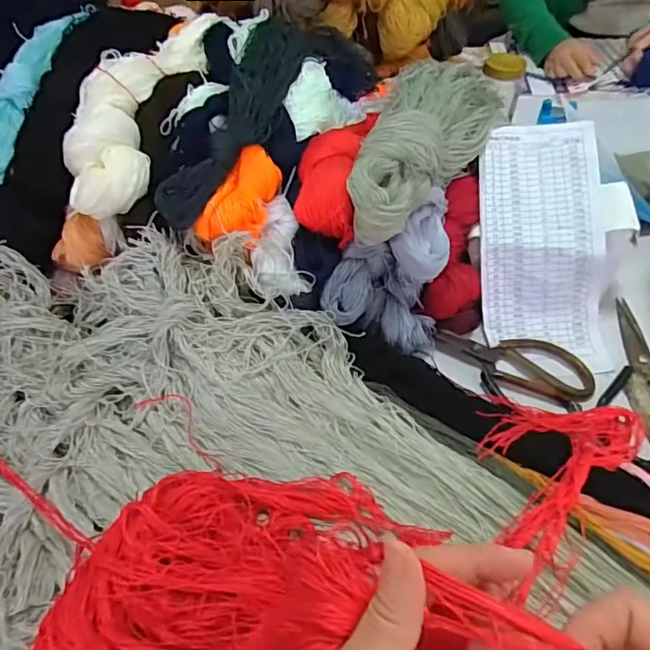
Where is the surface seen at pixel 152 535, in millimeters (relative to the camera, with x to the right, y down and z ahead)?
(-117, 143, 363)

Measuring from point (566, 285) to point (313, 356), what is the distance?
0.946 ft

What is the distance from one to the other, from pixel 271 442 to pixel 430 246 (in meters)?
0.244

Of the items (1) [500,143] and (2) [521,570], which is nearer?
(2) [521,570]

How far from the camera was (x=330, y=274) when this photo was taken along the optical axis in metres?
0.508

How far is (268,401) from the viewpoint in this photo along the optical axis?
45.4 centimetres

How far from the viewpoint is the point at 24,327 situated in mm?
477

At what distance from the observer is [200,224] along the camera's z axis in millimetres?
490

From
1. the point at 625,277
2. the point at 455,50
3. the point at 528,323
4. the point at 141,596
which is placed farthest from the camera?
the point at 455,50

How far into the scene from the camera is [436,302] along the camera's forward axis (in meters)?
0.568

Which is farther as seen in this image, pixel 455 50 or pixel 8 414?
pixel 455 50

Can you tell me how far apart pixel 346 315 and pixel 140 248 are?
200 mm

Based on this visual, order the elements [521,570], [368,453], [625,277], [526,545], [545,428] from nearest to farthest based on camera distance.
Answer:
[521,570]
[526,545]
[368,453]
[545,428]
[625,277]

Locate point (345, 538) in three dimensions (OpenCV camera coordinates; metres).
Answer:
(0.015, 0.157, 0.396)

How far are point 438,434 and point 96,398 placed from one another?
0.967 ft

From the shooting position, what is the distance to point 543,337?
58.5cm

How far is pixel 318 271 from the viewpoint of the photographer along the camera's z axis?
0.501 m

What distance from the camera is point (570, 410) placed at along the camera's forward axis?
0.521 m

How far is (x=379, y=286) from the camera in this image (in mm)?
555

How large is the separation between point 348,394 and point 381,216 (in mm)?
157

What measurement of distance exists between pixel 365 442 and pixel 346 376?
64 mm

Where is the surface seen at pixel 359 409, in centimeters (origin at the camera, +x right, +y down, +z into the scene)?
(3.0, 7.3, 46.3)

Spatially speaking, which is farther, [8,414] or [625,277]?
[625,277]
